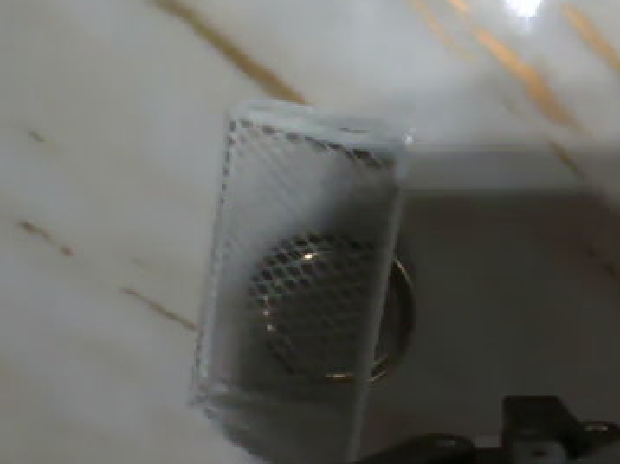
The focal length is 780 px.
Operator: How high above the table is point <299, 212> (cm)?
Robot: 0.0 centimetres
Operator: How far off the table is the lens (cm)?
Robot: 27.3 centimetres
